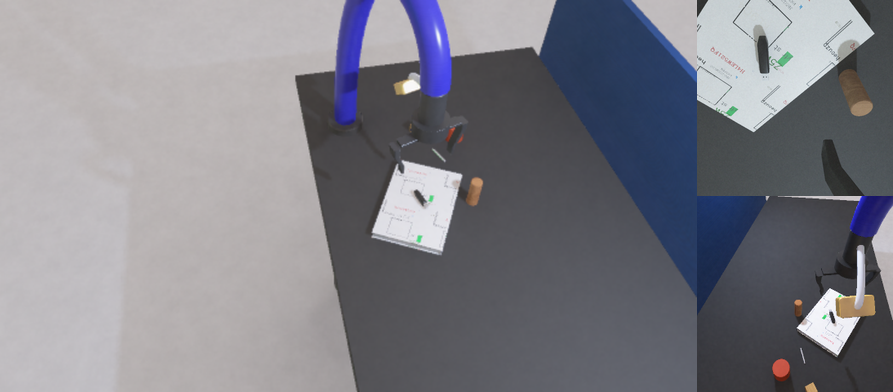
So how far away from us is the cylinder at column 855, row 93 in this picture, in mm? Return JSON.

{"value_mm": 230}

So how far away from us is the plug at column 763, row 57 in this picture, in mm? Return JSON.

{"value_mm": 222}

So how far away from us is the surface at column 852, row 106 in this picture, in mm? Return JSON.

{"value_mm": 223}

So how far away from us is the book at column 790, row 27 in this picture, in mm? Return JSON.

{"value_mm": 216}

